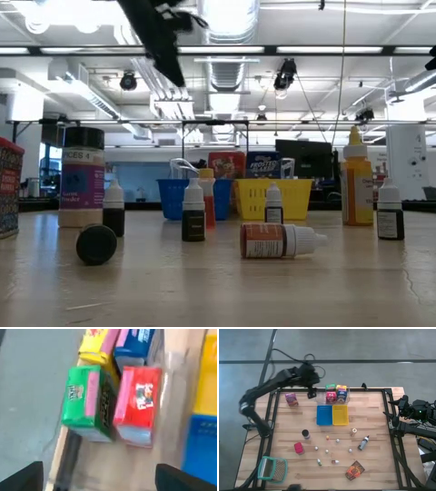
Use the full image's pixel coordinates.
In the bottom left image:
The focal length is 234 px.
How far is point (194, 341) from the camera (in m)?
0.37
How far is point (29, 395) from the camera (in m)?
1.50
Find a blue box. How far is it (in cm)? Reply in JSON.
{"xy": [138, 332], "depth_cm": 26.1}
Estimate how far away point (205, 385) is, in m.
0.34
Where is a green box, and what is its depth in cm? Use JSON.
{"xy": [88, 401], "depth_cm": 26.7}
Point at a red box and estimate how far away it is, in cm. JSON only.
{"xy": [138, 404], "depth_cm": 24.7}
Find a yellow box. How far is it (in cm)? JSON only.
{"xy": [102, 332], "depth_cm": 27.7}
